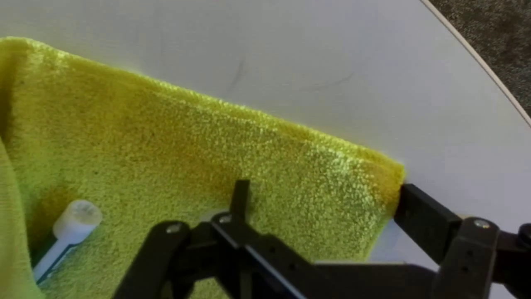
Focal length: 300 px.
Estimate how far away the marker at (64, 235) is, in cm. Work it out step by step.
Physical span ≈ 5.1 cm
Opposite edges: (33, 272), (93, 204)
Span in the image = √((93 - 33)² + (272 - 204)²) = 91 px
Depth = focal length × physical span / span in the image = 300 × 5.1 / 91 = 16.8 cm
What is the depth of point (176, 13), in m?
0.152
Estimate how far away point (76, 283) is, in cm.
19.2
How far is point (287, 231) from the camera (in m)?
0.167
